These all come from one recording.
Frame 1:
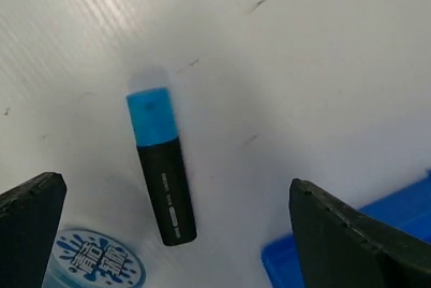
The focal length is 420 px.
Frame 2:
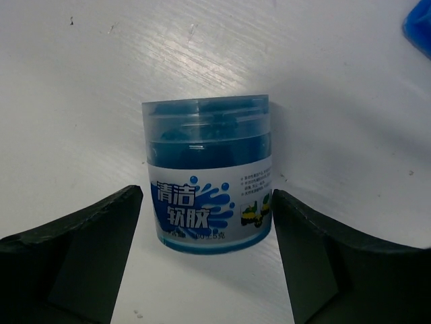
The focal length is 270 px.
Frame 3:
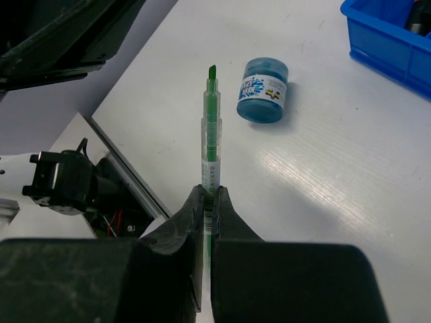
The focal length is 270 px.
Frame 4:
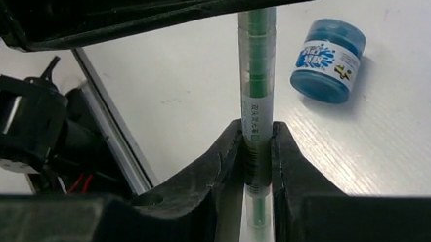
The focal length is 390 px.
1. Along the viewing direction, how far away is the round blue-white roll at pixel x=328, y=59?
0.380 m
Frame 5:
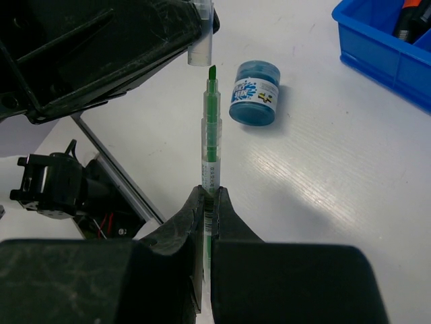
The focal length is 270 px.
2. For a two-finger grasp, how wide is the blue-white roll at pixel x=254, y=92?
0.062 m
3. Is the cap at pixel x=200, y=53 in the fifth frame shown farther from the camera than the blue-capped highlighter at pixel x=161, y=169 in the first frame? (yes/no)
No
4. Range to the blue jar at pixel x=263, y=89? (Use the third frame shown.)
0.342 m
